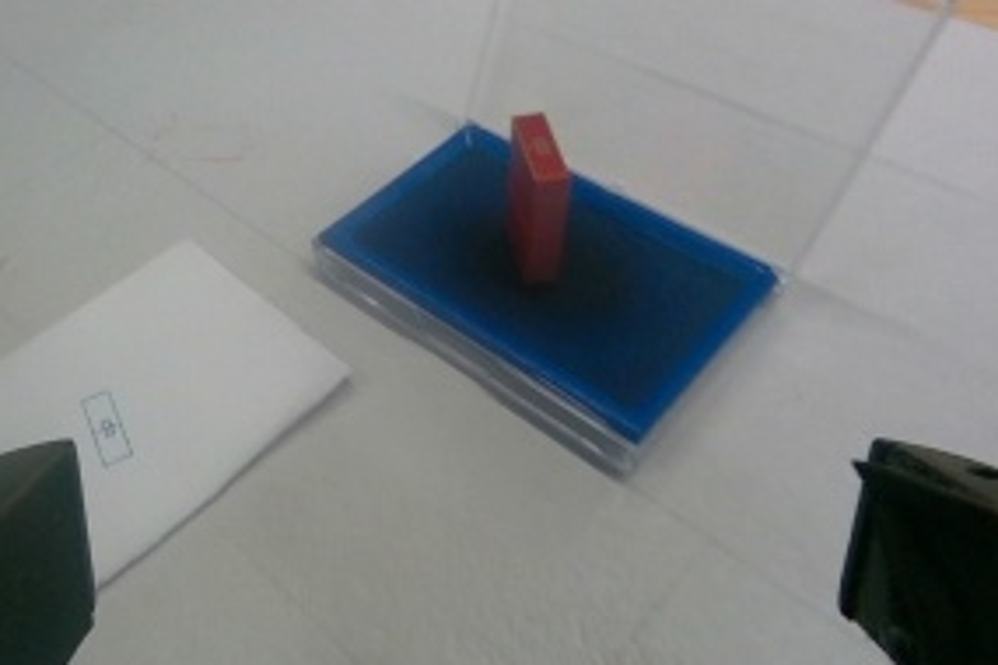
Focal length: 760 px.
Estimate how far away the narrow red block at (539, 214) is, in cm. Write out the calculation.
Real size ~ 5.2 cm
Endpoints: (539, 113), (539, 281)
Size in pixels = 281 - 113 = 168 px
Distance = focal length * real size / size in pixels = 760 * 5.2 / 168 = 23.5 cm
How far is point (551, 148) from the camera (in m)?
0.228
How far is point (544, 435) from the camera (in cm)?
23.6
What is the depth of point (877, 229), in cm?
27.5
